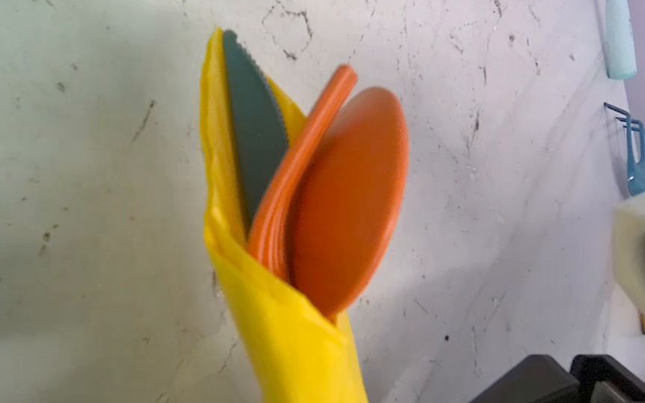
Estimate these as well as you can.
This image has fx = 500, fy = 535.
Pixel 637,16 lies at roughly 0.64 m from the camera.
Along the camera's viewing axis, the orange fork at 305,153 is 0.09 m out.
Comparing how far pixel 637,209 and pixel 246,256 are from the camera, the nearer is pixel 246,256.
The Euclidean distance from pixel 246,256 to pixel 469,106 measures 0.24 m.
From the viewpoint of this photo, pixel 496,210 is 0.29 m away.
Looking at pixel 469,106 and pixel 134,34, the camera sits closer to pixel 134,34.
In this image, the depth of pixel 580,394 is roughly 0.19 m.
